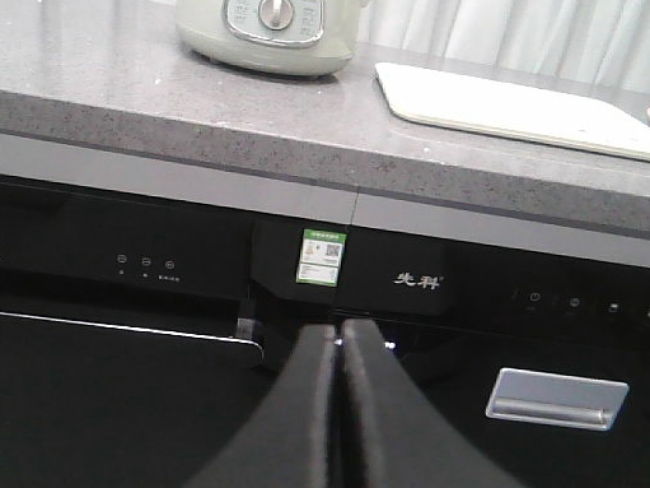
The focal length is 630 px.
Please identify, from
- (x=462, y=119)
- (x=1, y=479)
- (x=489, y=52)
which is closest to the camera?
(x=462, y=119)

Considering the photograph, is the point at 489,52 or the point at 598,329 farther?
the point at 489,52

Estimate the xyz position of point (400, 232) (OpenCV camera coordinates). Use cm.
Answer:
(8.0, -1.2, 67.0)

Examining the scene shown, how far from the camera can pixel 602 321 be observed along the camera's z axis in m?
0.733

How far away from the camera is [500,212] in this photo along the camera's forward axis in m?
0.652

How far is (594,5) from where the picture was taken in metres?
1.180

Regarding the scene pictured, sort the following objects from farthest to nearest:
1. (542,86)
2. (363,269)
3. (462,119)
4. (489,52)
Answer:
(489,52)
(542,86)
(462,119)
(363,269)

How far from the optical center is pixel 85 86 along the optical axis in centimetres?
63.3

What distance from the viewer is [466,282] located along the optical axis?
701 mm

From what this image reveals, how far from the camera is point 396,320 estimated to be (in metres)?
0.721

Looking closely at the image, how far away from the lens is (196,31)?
77.0 centimetres

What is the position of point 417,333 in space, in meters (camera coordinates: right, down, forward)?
(0.107, 0.102, 0.731)

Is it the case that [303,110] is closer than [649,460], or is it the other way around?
[303,110]

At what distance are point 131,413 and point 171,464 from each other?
0.305 ft

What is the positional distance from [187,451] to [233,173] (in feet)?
1.220

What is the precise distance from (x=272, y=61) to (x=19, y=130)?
0.302 metres

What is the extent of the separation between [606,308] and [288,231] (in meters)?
0.376

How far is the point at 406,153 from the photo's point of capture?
0.628 m

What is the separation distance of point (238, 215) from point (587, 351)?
1.442 ft

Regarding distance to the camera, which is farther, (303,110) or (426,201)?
(303,110)

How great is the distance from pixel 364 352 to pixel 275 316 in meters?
0.616

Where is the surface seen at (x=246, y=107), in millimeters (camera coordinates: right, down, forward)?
(-84, -144, 661)

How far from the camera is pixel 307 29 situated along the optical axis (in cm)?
74.7
